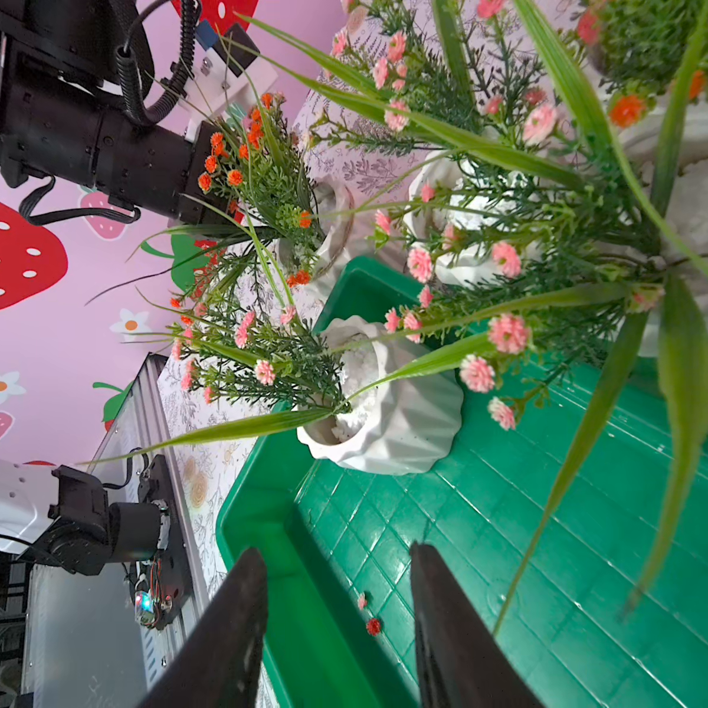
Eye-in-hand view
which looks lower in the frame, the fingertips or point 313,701 Point 313,701.
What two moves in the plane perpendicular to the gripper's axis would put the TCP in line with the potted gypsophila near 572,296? 7.4 cm right, 4.5 cm up.
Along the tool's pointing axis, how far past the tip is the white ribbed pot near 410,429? 12.7 cm.
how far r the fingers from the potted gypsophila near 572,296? 10.4 cm.
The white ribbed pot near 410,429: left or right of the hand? Right.
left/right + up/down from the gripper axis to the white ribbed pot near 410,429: 4.3 cm right, 5.7 cm down.
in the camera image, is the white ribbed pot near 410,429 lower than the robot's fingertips No.
